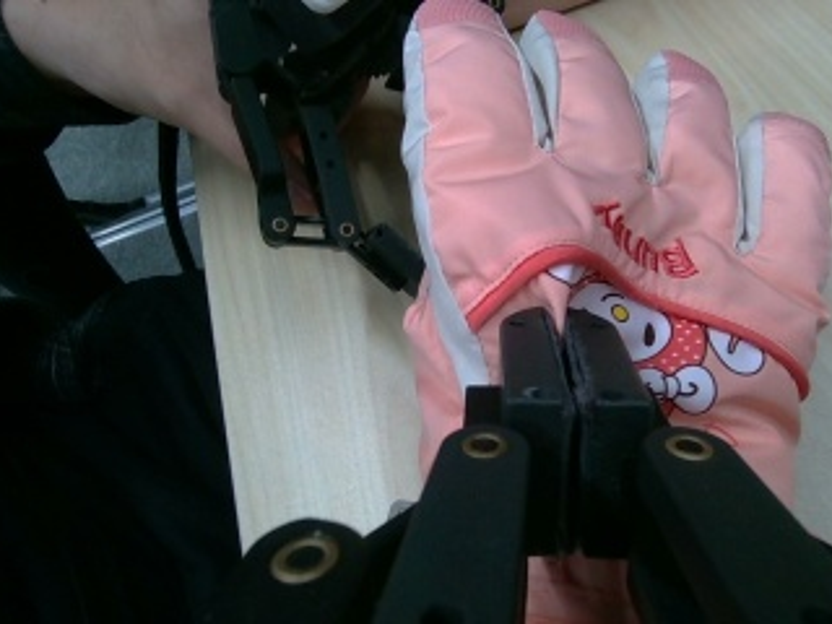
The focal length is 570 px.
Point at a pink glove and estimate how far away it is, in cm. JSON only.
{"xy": [594, 204], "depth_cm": 11.9}
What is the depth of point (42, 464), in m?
0.28
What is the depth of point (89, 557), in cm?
26.3
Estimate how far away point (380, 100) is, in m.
0.29
